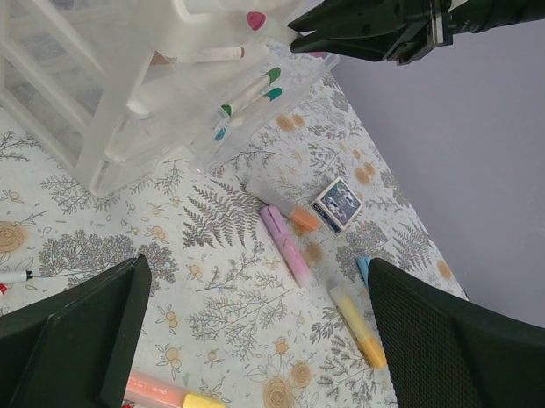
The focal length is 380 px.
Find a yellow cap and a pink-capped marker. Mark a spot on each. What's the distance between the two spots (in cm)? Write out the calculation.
Yellow cap: at (198, 403), depth: about 33.8 cm
Pink-capped marker: at (271, 217), depth: about 50.6 cm
Difference in the image plane: about 18.1 cm
Depth difference = 50.6 - 33.8 = 16.8 cm
Straight-line distance = sqrt(difference in the image plane^2 + depth difference^2) = sqrt(18.1^2 + 16.8^2) = 24.7 cm
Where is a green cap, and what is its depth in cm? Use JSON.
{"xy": [274, 74], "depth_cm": 42.1}
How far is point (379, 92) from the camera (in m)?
0.851
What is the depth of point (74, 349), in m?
0.089
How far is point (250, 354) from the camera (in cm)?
41.0
